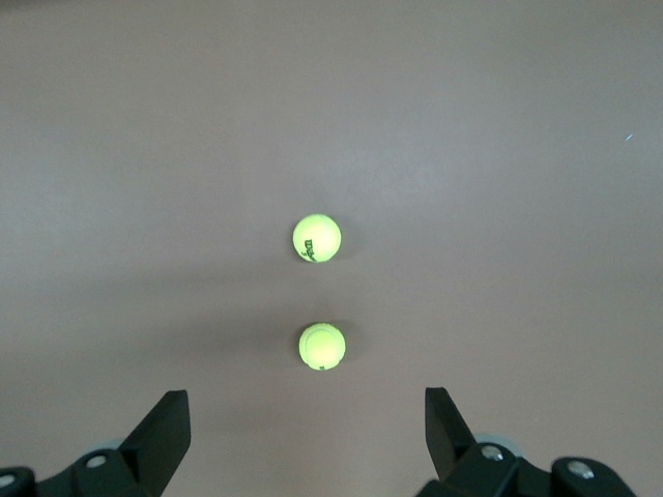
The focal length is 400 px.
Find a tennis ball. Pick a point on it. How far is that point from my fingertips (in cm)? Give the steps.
Where the fingertips would meet: at (307, 396), depth ≈ 16.4 cm
Tennis ball: at (316, 237), depth ≈ 54.2 cm
Ahead = object depth − fingertip depth = 54.2 − 16.4 = 37.8 cm
Right of the fingertips ≈ -1.3 cm
Down from the fingertips ≈ -7.7 cm
Straight-line distance = √(ahead² + right² + down²) = √(37.8² + (-1.3)² + (-7.7)²) = 38.6 cm
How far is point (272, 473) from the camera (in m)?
0.64
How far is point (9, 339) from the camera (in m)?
0.61
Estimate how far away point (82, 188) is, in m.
0.59
